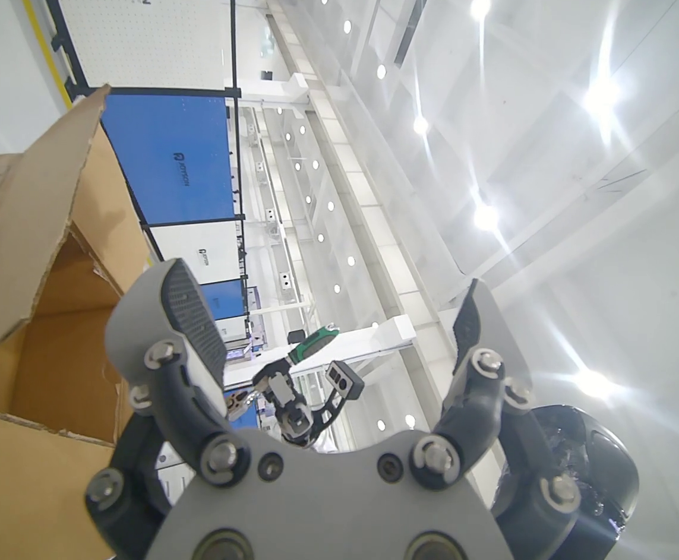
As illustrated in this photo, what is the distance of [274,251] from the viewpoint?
687.6 cm

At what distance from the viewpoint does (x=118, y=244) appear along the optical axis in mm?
419

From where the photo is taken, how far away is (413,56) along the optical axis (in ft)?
15.304

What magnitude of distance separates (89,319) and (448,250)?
490.4 centimetres

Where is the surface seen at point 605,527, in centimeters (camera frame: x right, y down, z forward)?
(35.7, 33.4, 34.6)

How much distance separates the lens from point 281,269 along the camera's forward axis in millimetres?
6887

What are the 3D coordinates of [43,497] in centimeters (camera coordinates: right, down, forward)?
(-22.2, 16.4, 19.0)

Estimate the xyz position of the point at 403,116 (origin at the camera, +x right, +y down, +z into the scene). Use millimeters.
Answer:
(1176, -3007, 5053)

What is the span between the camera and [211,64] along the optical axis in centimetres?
186.8

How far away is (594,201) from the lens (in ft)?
9.900

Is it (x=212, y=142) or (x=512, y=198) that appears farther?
(x=512, y=198)

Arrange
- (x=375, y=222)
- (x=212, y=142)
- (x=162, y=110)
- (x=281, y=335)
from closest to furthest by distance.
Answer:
(x=162, y=110) < (x=212, y=142) < (x=375, y=222) < (x=281, y=335)

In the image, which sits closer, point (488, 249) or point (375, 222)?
point (488, 249)

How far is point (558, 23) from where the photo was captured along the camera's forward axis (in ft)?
9.341

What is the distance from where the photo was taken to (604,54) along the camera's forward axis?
2.580 meters

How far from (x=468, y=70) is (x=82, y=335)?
17.112 feet

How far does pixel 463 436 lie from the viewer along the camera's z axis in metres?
0.068

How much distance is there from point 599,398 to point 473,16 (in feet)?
16.992

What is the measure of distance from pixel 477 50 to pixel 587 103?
1734 millimetres

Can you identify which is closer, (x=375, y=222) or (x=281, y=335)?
(x=375, y=222)

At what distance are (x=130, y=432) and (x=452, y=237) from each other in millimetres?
5068

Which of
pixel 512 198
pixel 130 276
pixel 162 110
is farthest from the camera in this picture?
pixel 512 198

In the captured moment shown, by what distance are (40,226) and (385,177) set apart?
19.559ft
